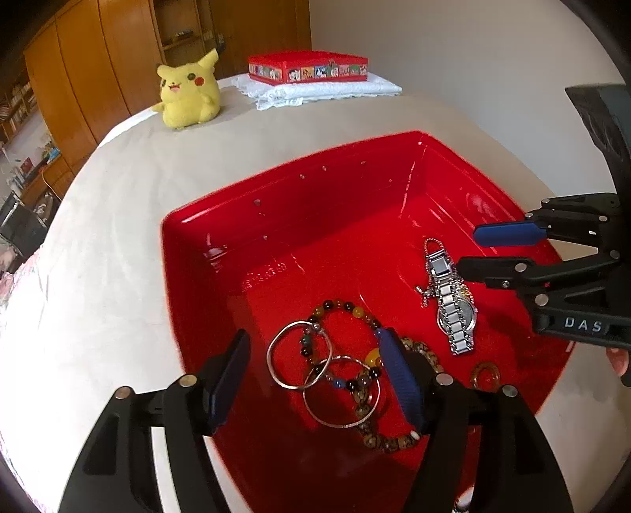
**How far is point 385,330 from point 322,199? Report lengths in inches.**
5.5 inches or so.

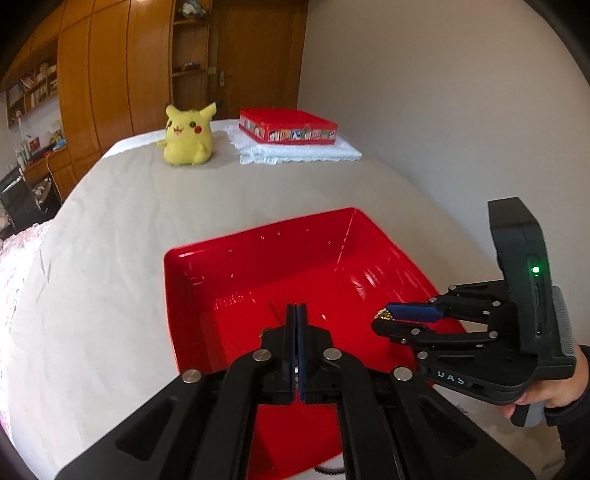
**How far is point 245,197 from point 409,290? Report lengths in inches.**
12.6 inches or so.

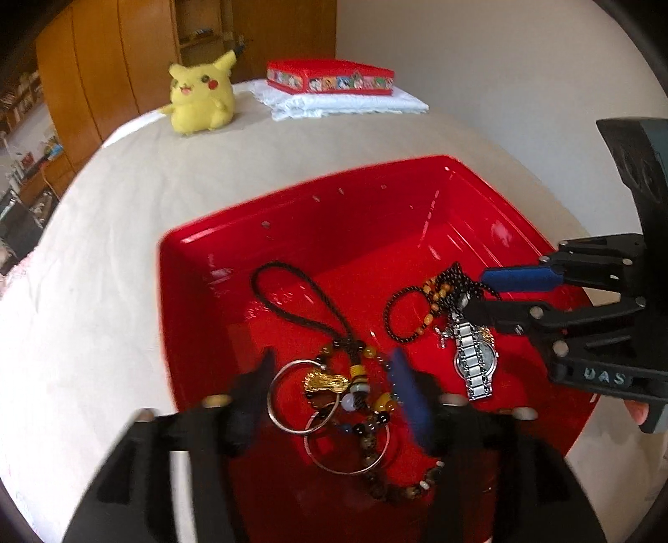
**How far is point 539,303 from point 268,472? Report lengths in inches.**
7.0 inches or so.

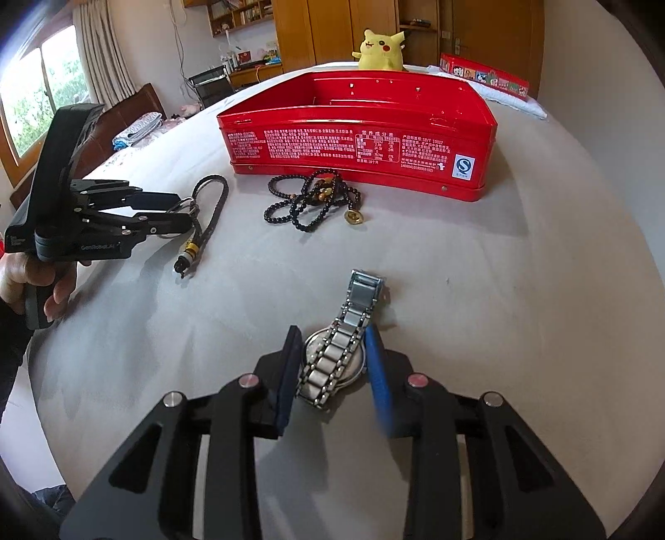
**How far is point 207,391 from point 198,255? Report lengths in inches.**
4.0 inches or so.

